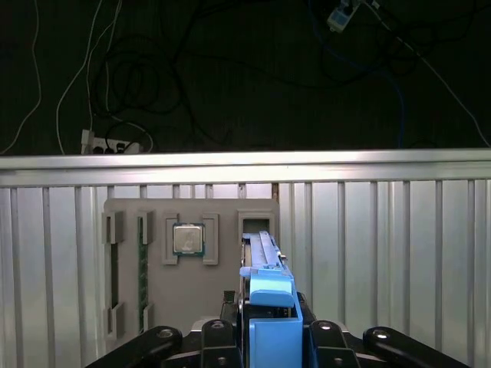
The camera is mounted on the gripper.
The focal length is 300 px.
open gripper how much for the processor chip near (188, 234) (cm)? I'd estimate 3.4cm.
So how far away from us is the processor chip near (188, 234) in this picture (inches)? Looks like 13.7in.
